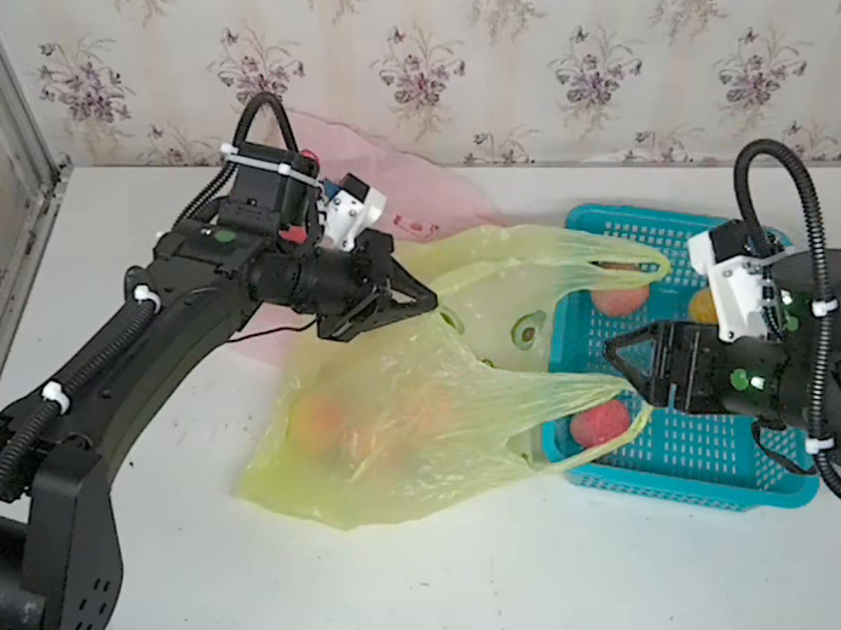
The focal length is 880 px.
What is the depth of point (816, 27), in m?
1.113
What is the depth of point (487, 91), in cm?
117.7
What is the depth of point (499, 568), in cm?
87.2
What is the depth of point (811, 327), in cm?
54.2
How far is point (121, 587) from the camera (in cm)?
51.6
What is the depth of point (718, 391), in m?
0.645
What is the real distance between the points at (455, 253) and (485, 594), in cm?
35.7
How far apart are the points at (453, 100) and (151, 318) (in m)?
0.703
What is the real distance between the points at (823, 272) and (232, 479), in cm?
63.1
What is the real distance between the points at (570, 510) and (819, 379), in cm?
42.5
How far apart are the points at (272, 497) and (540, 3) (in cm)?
65.4
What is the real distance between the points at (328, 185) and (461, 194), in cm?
40.1
